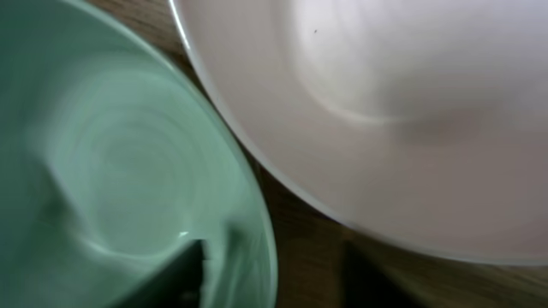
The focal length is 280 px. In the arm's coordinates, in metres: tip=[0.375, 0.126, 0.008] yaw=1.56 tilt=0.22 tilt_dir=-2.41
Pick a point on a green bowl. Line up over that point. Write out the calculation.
Green bowl: pixel (128, 182)
Spot straight below the gripper: (279, 225)
Offset right in the picture ≈ -0.061 m
Offset up in the picture ≈ 0.016 m
Picture right, in the arm's axes = (cos(yaw), sin(yaw)) = (cos(1.56), sin(1.56)) = (0.011, 1.000)
Picture up, in the arm's axes = (-sin(yaw), cos(yaw)) = (-1.000, 0.011)
Move = offset right × picture right + offset up × picture up = -0.061 × (0.011, 1.000) + 0.016 × (-1.000, 0.011) = (-0.017, -0.061) m
Goal = tip + move = (0.375, 0.126) + (-0.017, -0.061) = (0.358, 0.065) m
Distance to move = √((-0.017)² + (-0.061)²) = 0.063 m
Already lined up (within 0.02 m)? 0.063 ≥ 0.02, so no
